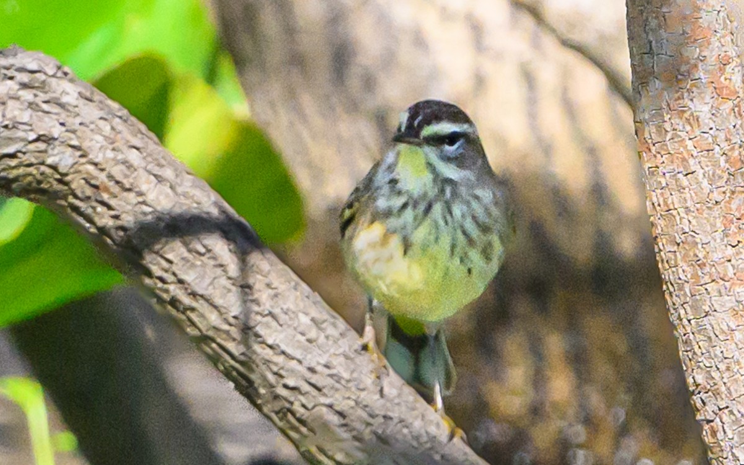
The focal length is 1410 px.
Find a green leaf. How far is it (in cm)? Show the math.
Position in the image: (234, 161)
Edge pixels: (174, 90), (297, 235)
Span in pixels = sqrt((297 - 174)**2 + (235 - 90)**2) = 190 px
Real span ~ 4.9 cm
Depth = focal length * real span / span in pixels = 1410 * 4.9 / 190 = 36.4 cm
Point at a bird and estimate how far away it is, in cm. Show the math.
Position in the image: (424, 240)
Edge pixels: (408, 383), (442, 101)
Span in pixels = sqrt((442 - 408)**2 + (383 - 101)**2) = 284 px
Real span ~ 7.1 cm
Depth = focal length * real span / span in pixels = 1410 * 7.1 / 284 = 35.2 cm
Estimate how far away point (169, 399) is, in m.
0.405
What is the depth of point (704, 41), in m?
0.296
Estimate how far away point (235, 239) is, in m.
0.320
